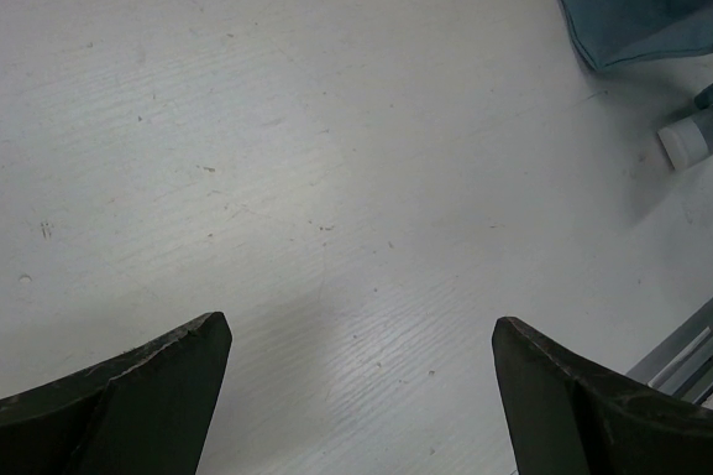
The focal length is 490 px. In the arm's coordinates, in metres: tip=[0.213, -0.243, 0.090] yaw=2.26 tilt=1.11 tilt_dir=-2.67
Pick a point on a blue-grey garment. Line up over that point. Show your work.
Blue-grey garment: at (628, 16)
Where the gripper would land: (298, 336)
Offset right in the image ≈ 0.202 m
Offset up in the image ≈ 0.207 m
Image right, in the arm's axes = (cos(yaw), sin(yaw)) = (cos(2.26), sin(2.26)) = (-0.636, 0.772)
Image up, in the arm's axes = (-sin(yaw), cos(yaw)) = (-0.772, -0.636)
Move = offset right · image right + offset up · image up = 0.202 · (-0.636, 0.772) + 0.207 · (-0.772, -0.636) = (-0.288, 0.024) m
New position = tip + move = (0.213, -0.243) + (-0.288, 0.024) = (-0.075, -0.219) m
Length of the move = √((-0.288)² + 0.024²) = 0.289 m
Lined up before the move (within 0.02 m)? 0.289 ≥ 0.02, so no
